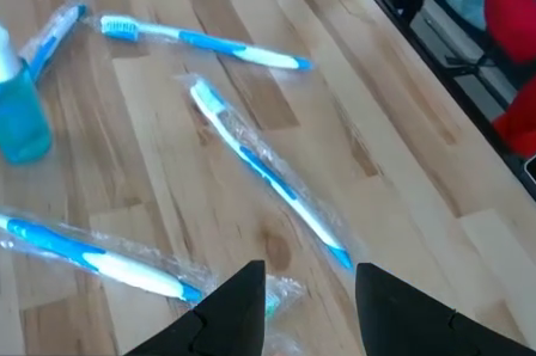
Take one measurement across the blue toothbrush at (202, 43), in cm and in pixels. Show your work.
True size ~ 18.8 cm
Opposite edges: (98, 22), (311, 65)
Size in the image = sqrt((311 - 98)**2 + (65 - 22)**2) = 217 px
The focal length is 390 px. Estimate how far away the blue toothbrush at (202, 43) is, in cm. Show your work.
Depth = focal length * true size / size in the image = 390 * 18.8 / 217 = 33.8 cm
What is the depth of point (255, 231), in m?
0.27
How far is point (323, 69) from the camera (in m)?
0.38
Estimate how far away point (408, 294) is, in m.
0.08
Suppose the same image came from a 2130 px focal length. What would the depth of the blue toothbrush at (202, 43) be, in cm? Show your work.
Depth = focal length * true size / size in the image = 2130 * 18.8 / 217 = 184.5 cm
